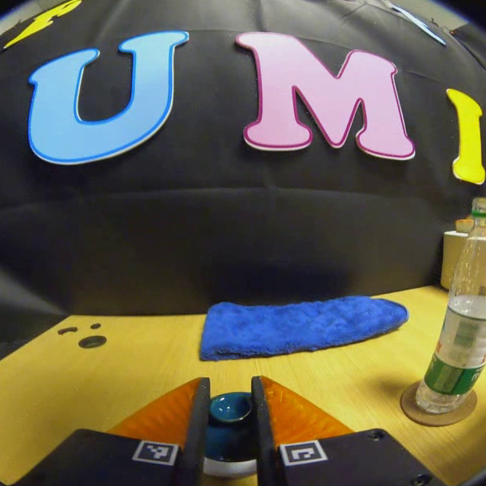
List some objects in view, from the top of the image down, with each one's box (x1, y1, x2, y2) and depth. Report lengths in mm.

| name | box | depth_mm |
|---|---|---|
| blue letter | [28, 31, 189, 165] | 319 |
| pink letter | [237, 32, 415, 160] | 334 |
| blue towel | [200, 296, 408, 361] | 377 |

